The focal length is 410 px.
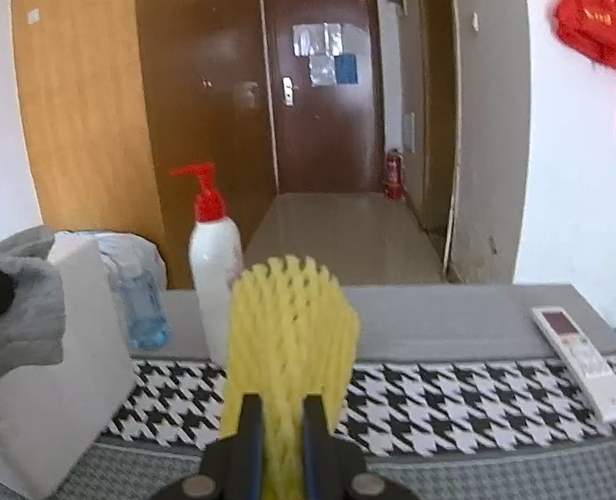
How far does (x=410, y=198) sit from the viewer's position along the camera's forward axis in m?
3.33

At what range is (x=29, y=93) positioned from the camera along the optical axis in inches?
50.07

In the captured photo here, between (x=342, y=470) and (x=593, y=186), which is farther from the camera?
(x=593, y=186)

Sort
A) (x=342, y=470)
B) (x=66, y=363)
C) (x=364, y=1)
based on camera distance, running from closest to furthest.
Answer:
(x=342, y=470) → (x=66, y=363) → (x=364, y=1)

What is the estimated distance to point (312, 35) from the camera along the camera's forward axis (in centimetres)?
339.4

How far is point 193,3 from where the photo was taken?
5.561 feet

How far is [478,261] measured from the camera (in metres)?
1.70

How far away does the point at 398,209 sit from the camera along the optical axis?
3370 millimetres

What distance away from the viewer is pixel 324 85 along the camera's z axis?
3569mm

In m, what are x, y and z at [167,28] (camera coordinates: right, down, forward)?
(-0.551, -0.929, 1.432)

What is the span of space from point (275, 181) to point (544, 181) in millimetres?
2956

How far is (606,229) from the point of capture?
120.0cm

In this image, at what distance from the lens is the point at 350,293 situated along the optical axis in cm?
53.0

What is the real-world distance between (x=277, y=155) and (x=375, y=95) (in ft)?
3.56

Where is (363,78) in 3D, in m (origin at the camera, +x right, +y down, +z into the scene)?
(0.519, -1.587, 3.513)

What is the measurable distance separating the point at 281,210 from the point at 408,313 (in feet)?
9.96

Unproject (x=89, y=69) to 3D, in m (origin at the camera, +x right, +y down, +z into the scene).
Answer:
(-0.775, -0.690, 1.238)

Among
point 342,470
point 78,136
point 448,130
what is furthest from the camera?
point 448,130

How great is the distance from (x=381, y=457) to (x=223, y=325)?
0.19 metres

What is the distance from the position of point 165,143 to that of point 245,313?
149.6 centimetres

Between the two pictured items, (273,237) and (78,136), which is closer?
(78,136)

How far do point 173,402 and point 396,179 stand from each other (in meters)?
3.49

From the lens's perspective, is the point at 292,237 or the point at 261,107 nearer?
the point at 292,237
